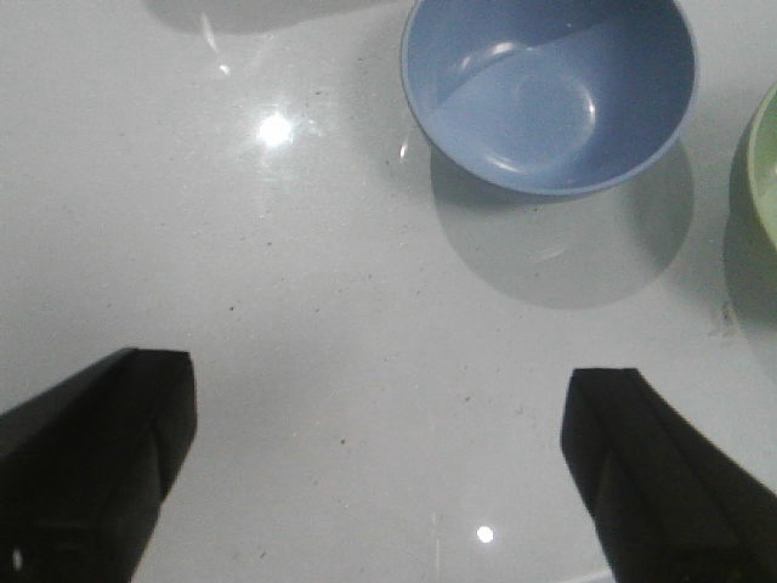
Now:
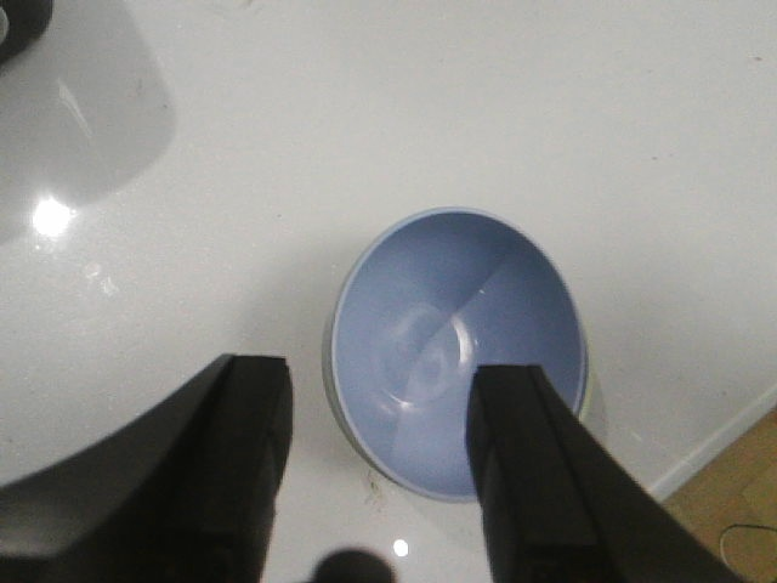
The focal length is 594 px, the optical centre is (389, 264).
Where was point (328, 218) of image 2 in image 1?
[732, 47]
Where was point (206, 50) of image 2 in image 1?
out of view
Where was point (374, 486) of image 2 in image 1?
[727, 318]
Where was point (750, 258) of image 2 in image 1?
out of view
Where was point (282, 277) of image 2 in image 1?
hidden
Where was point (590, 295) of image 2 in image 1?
out of view
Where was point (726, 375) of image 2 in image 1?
out of view
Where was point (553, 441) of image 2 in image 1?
on the gripper
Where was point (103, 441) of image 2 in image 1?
on the gripper
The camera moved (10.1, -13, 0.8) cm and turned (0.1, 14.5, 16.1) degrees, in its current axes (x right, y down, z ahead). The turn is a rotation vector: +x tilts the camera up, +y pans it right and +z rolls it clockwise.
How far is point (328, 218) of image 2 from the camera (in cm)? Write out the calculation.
In image 1: (732, 47)
Lens distortion: small
Without the rotation = (732, 47) rotated by (-0.1, -14.5, -16.1) degrees = (491, 9)
Shift in y = 9 - 218 = -209 px
Pixels from centre = 9 - 264 = -255 px
Depth = (focal length * move down - pixels from centre * move ahead) / shift = (594 * (-13) - (-255) * 0.8) / (-209) = (-7722 - (-204)) / (-209) = -7518 / (-209) = 36.0 cm
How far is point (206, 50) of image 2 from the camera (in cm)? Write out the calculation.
In image 1: out of view, so can't triangulate
Depth by eye: about 38.6 cm
